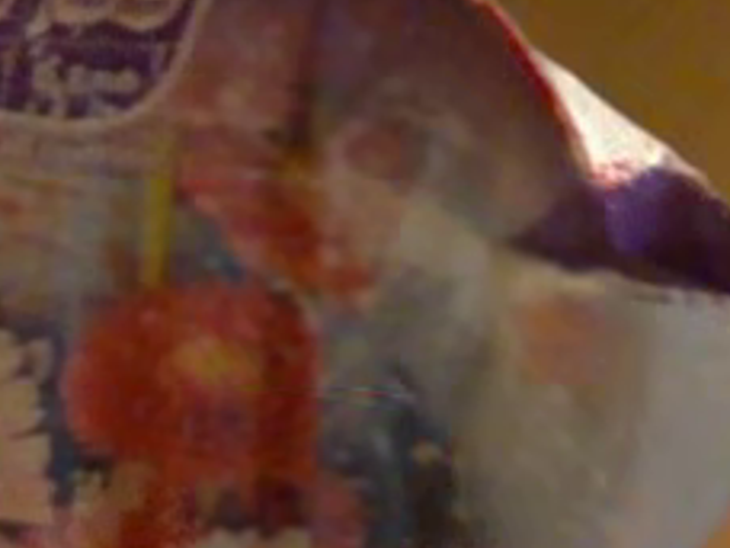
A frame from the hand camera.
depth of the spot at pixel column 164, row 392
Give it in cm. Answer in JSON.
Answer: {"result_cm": 6.6}
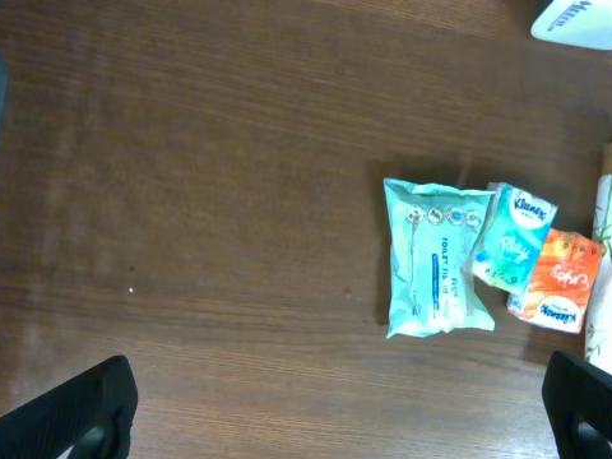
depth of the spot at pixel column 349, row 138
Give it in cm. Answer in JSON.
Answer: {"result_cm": 32.7}
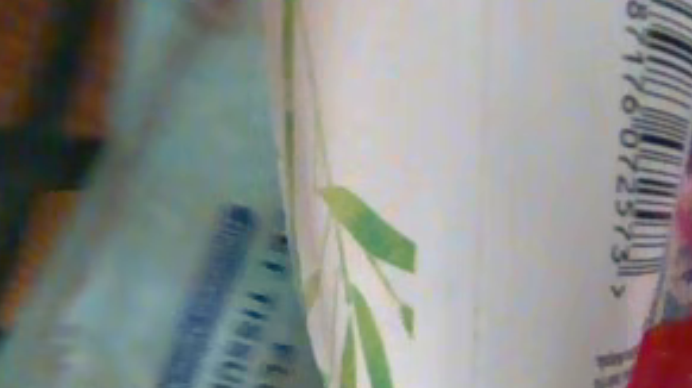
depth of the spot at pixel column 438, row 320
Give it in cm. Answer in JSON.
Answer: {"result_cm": 6.9}
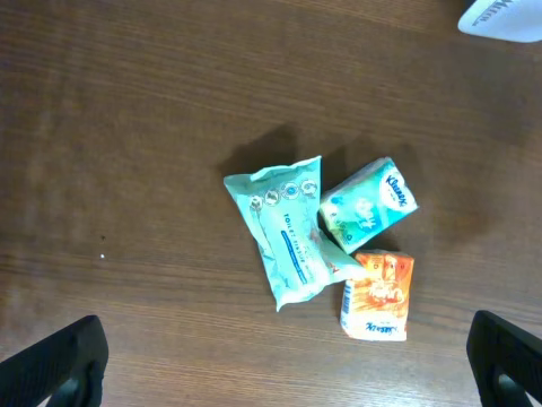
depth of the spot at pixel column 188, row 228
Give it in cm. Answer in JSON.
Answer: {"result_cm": 32.3}
